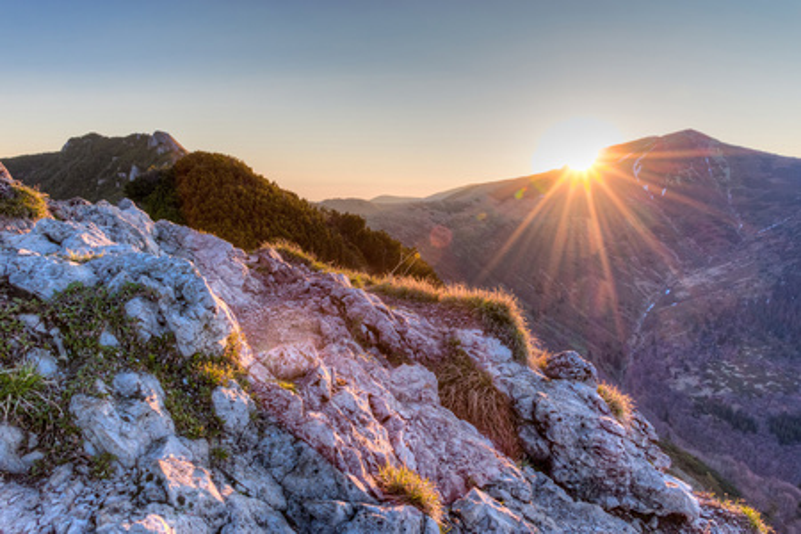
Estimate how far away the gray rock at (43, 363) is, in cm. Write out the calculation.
Opposite edges: (31, 350), (55, 374)
True size ≈ 31.8 cm
Size in pixels = √((55 - 31)² + (374 - 350)²) = 34 px
Focal length ≈ 390 px
Depth = focal length · true size / size in pixels = 390 · 31.8 / 34 = 364.8 cm
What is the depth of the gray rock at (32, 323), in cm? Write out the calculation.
Opposite edges: (18, 316), (47, 330)
True size ≈ 32.2 cm
Size in pixels = √((47 - 18)² + (330 - 316)²) = 32 px
Depth = focal length · true size / size in pixels = 390 · 32.2 / 32 = 392.4 cm
